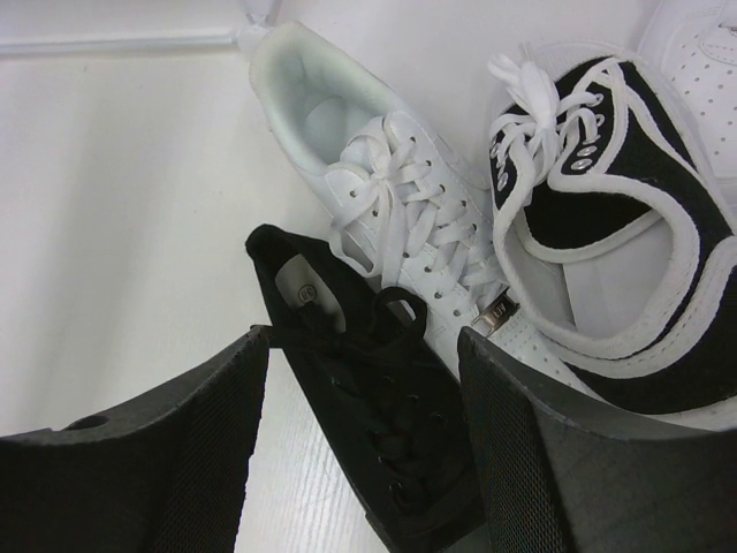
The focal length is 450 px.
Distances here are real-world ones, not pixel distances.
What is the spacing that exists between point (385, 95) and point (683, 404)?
0.196 meters

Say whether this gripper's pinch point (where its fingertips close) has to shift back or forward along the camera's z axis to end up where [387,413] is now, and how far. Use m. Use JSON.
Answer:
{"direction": "forward", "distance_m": 0.084}

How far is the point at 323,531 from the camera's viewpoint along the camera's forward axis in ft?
0.911

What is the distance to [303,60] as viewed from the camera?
0.257 m

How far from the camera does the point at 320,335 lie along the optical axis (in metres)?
0.245

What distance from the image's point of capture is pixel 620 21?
0.319m

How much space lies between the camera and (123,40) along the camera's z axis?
1.387 ft

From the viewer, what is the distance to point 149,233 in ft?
1.214

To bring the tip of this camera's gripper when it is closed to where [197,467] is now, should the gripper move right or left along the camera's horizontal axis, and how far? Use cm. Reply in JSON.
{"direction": "left", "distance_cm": 3.1}

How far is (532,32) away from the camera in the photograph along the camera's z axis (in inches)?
13.12

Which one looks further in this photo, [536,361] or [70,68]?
[70,68]

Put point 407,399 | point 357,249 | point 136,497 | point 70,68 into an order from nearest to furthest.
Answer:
1. point 136,497
2. point 407,399
3. point 357,249
4. point 70,68

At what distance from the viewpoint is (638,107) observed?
21.0cm

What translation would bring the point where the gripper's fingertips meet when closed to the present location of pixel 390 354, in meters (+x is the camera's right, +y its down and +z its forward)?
(0.014, 0.018, 0.078)

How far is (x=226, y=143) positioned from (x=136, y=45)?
15.4cm

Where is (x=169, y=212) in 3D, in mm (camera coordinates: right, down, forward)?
(-162, -53, 370)

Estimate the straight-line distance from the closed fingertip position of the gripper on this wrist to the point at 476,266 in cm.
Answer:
9.7

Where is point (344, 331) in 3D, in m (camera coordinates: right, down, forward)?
(-0.012, 0.030, 0.251)

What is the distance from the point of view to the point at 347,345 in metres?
0.237

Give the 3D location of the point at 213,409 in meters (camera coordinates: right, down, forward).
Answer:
(-0.033, 0.028, 0.096)

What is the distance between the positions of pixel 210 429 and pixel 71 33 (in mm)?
512

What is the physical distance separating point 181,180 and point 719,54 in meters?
0.370

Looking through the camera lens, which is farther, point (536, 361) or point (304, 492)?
point (304, 492)

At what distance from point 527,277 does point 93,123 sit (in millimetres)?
420

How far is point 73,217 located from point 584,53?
1.362 ft

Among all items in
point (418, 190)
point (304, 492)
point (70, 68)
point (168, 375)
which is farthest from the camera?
point (70, 68)

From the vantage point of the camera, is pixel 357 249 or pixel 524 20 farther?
pixel 524 20
